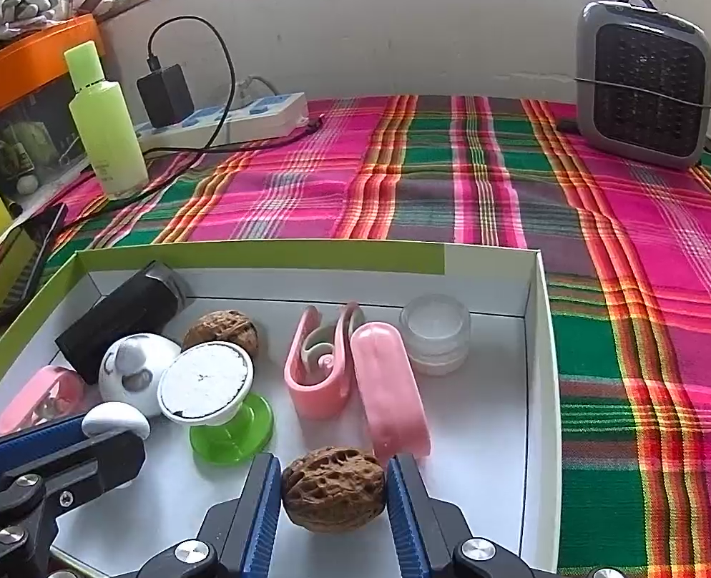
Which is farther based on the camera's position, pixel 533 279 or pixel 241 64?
pixel 241 64

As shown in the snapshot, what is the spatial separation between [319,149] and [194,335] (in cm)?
24.6

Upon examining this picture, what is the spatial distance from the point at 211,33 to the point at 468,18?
1.123 feet

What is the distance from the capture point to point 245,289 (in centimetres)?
20.8

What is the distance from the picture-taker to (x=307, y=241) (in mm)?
183

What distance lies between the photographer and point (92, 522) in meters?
0.126

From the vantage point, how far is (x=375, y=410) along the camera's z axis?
0.129 m

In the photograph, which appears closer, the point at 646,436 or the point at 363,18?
the point at 646,436

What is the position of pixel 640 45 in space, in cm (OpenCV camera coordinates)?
(21.6, -19.5, 24.5)

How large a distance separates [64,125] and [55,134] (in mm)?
21

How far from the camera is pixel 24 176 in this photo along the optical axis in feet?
1.592

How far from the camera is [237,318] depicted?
168mm

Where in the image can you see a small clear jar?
(436,325)

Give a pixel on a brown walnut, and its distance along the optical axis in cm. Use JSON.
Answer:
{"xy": [332, 487], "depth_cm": 10.7}

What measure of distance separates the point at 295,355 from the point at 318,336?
0.014m

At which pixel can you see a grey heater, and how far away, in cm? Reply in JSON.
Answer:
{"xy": [647, 85], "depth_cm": 26.1}

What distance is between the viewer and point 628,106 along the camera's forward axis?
278mm

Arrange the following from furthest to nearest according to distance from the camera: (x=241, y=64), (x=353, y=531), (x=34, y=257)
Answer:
(x=241, y=64), (x=34, y=257), (x=353, y=531)

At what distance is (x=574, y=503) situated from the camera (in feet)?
0.382

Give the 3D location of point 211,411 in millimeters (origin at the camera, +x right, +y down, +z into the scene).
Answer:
(-43, 36, 123)
